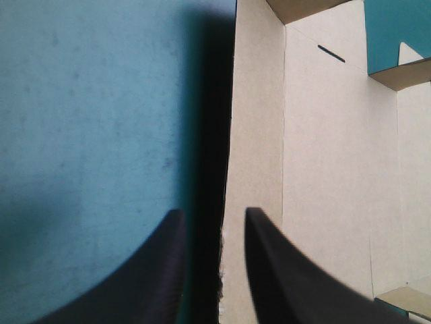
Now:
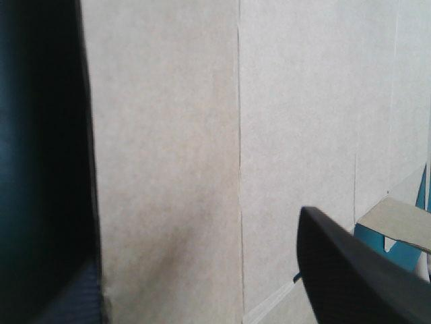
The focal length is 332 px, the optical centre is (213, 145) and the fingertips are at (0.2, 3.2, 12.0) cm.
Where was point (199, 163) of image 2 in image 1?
[260, 197]
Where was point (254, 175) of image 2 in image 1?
[291, 225]
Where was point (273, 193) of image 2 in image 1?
[303, 242]
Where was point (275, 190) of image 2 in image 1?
[304, 241]
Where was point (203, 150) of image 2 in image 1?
[263, 193]
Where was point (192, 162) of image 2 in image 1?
[258, 195]
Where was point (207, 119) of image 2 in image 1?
[265, 178]
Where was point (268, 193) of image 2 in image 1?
[299, 240]
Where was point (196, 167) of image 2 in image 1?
[259, 199]
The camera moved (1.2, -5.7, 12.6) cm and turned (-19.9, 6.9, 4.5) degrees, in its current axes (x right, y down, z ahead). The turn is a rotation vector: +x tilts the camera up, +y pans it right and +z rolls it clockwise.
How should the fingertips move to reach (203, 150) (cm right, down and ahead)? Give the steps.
Match in image 1: (263, 193)
Lens distortion: small
With the camera's turn undone = (263, 193) rotated by (19.9, -6.9, -4.5) degrees = (222, 74)
Shift in y = 74 - 150 = -76 px
Pixels from centre = 74 - 145 = -71 px
Depth = (focal length * move down - pixels from centre * move ahead) / shift = (332 * (-5.7) - (-71) * 12.6) / (-76) = (-1892.4 - (-894.6)) / (-76) = -997.8 / (-76) = 13.1 cm
Right of the camera = (x - centre x) * depth / focal length = (203 - 213) * 13.1 / 332 = -0.4 cm
Down from the camera = (y - centre y) * depth / focal length = (150 - 145) * 13.1 / 332 = 0.2 cm
Offset = (right, down, depth) - fingertips = (-0.4, 0.2, 13.1) - (0.2, 3.2, 12.0) = (-0.6, -3.0, 1.1) cm
Would closing now pinch that exact spot? no
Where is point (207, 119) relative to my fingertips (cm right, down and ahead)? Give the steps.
Match in image 1: (265, 178)
Lens distortion: small
With the camera's turn undone = (265, 178) rotated by (19.9, -6.9, -4.5) degrees = (223, 58)
Shift in y = 58 - 119 = -61 px
Pixels from centre = 58 - 145 = -87 px
Depth = (focal length * move down - pixels from centre * move ahead) / shift = (332 * (-5.7) - (-87) * 12.6) / (-61) = (-1892.4 - (-1096.2)) / (-61) = -796.2 / (-61) = 13.1 cm
Right of the camera = (x - centre x) * depth / focal length = (207 - 213) * 13.1 / 332 = -0.2 cm
Down from the camera = (y - centre y) * depth / focal length = (119 - 145) * 13.1 / 332 = -1.0 cm
Offset = (right, down, depth) - fingertips = (-0.2, -1.0, 13.1) - (0.2, 3.2, 12.0) = (-0.4, -4.2, 1.1) cm
Would closing now pinch that exact spot? no
